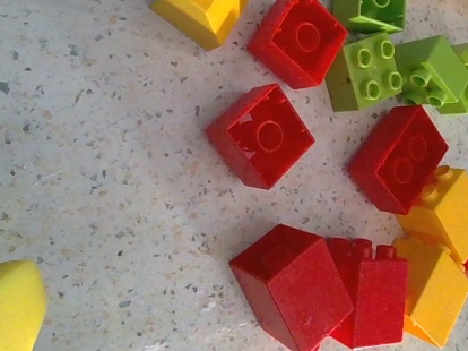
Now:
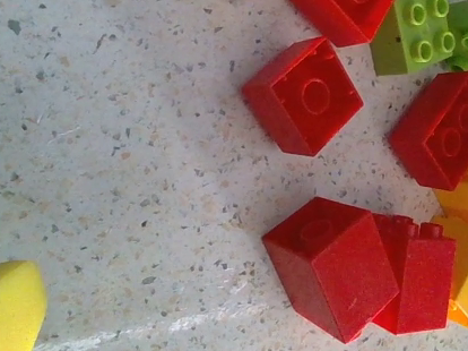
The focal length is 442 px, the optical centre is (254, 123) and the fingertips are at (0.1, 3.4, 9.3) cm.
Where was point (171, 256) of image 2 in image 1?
[145, 281]
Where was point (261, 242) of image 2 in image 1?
[229, 267]
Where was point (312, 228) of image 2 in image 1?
[273, 253]
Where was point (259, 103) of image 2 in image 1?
[221, 143]
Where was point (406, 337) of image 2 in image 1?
out of view
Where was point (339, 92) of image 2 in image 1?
[292, 131]
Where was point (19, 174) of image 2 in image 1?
[8, 214]
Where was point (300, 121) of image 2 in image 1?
[255, 159]
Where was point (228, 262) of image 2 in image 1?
[198, 286]
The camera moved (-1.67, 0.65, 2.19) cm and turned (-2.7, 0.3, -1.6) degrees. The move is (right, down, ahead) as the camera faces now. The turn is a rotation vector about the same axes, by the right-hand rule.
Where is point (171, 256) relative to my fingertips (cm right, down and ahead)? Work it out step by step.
Match in image 1: (145, 281)
Lens distortion: small
With the camera's turn undone = (145, 281) rotated by (2.7, -0.3, 1.6) degrees = (140, 255)
Parallax in x = 140 − 171 = -31 px
Pixels from centre = 140 − 254 = -114 px
Depth = (focal length × move right − pixels from centre × move ahead) ÷ parallax = (442 × (-1.67) − (-114) × 2.19) ÷ (-31) = (-738.14 − (-249.66)) ÷ (-31) = -488.48 ÷ (-31) = 15.8 cm
Right of the camera = (x − centre x) × depth ÷ focal length = (171 − 254) × 15.8 ÷ 442 = -3.0 cm
Down from the camera = (y − centre y) × depth ÷ focal length = (256 − 123) × 15.8 ÷ 442 = 4.8 cm
Offset = (right, down, depth) − fingertips = (-3.0, 4.8, 15.8) − (0.1, 3.4, 9.3) = (-3.1, 1.4, 6.5) cm
Is that point where the fingertips would close? no
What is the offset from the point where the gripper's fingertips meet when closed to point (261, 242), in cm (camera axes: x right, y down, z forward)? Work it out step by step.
Match in image 1: (229, 267)
Lens distortion: small
With the camera's turn undone = (229, 267) rotated by (2.7, -0.3, 1.6) degrees = (223, 244)
Parallax in x = 223 − 261 = -38 px
Pixels from centre = 223 − 254 = -31 px
Depth = (focal length × move right − pixels from centre × move ahead) ÷ parallax = (442 × (-1.67) − (-31) × 2.19) ÷ (-38) = (-738.14 − (-67.89)) ÷ (-38) = -670.25 ÷ (-38) = 17.6 cm
Right of the camera = (x − centre x) × depth ÷ focal length = (261 − 254) × 17.6 ÷ 442 = 0.3 cm
Down from the camera = (y − centre y) × depth ÷ focal length = (242 − 123) × 17.6 ÷ 442 = 4.7 cm
Offset = (right, down, depth) − fingertips = (0.3, 4.7, 17.6) − (0.1, 3.4, 9.3) = (0.2, 1.3, 8.3) cm
Is that point where the fingertips would close? no
